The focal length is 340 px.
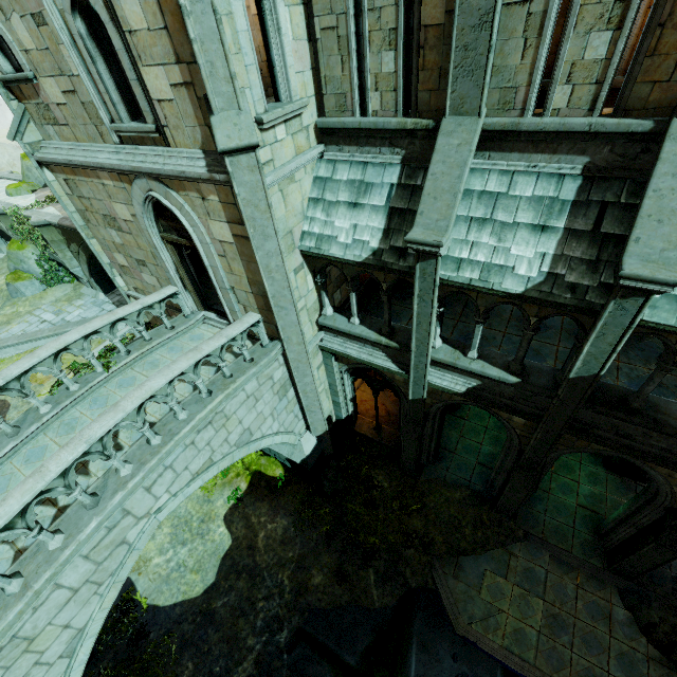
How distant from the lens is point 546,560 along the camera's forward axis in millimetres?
10320

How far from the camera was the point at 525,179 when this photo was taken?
19.7 ft

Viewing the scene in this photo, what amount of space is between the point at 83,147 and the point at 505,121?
9338 mm

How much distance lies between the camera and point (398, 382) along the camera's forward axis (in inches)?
396

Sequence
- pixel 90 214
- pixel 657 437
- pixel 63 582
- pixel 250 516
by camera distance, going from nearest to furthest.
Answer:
pixel 63 582
pixel 657 437
pixel 90 214
pixel 250 516

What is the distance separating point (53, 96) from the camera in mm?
7609

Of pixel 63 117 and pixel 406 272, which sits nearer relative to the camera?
pixel 406 272

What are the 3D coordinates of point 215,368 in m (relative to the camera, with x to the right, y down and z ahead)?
(-3.20, 0.78, 8.78)

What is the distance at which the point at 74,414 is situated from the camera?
7.84 meters

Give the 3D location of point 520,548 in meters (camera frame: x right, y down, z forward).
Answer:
(5.72, 6.58, 10.61)

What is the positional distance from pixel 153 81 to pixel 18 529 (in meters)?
7.53

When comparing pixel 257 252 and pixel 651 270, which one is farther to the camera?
pixel 257 252

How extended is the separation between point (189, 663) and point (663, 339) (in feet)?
44.5

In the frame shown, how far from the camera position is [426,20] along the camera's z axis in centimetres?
550

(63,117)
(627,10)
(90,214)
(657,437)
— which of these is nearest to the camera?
(627,10)

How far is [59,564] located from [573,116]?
35.4 ft

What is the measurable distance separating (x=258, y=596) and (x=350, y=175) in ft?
40.7

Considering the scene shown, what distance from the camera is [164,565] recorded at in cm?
1135

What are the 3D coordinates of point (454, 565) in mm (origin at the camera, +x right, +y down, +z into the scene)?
(3588, 7028, 10484)

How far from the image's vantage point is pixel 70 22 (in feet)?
19.9

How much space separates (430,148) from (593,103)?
8.50 ft

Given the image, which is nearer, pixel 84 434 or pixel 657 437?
pixel 84 434

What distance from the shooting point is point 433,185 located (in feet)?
20.1
